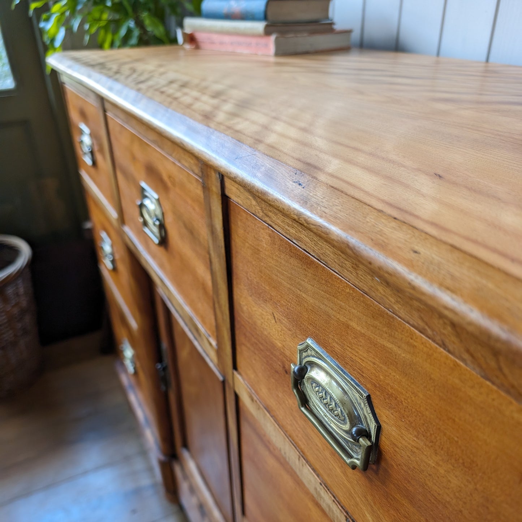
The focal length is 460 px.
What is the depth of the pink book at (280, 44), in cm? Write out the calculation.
Edge pixels: (191, 44), (350, 42)
Actual size ~ 27.0 cm
Apparent size = sqrt((350 - 191)**2 + (44 - 42)**2) = 159 px
Depth = focal length * actual size / apparent size = 460 * 27.0 / 159 = 78.1 cm
